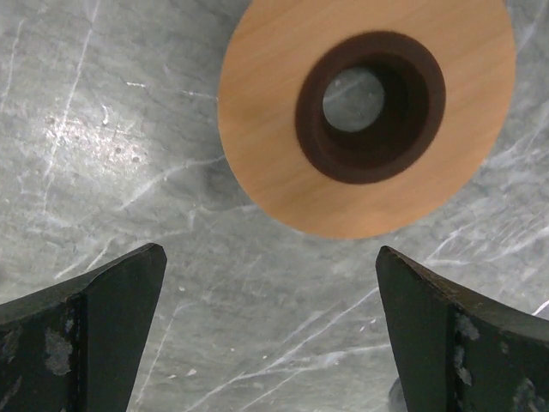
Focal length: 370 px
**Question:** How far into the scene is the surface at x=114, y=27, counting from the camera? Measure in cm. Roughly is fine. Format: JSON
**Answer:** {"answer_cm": 15}

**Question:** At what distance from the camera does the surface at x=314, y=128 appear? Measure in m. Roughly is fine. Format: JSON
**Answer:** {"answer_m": 0.15}

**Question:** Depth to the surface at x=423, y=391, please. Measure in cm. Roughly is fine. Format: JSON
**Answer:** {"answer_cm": 10}

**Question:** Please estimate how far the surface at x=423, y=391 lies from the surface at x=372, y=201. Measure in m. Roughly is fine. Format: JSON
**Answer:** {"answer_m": 0.09}

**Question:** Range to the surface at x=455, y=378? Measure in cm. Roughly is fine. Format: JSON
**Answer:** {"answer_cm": 8}

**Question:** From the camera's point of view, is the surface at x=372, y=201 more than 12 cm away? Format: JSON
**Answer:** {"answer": true}

